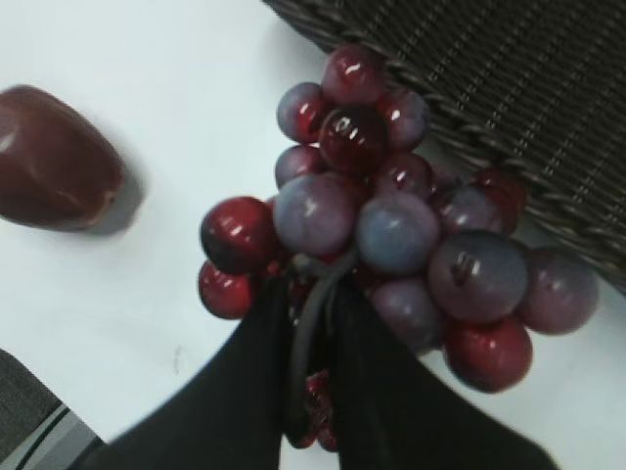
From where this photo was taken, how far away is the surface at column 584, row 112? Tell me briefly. Somewhere near 25.2 centimetres.
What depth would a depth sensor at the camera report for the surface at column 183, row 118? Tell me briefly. I'd say 29.7 centimetres.
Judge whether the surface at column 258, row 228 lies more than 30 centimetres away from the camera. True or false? false
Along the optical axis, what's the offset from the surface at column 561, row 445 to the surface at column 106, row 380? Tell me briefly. 5.3 centimetres farther.
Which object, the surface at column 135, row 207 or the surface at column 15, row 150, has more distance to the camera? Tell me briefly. Farther: the surface at column 135, row 207
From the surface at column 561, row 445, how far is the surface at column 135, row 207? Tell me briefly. Just about 27.0 centimetres.
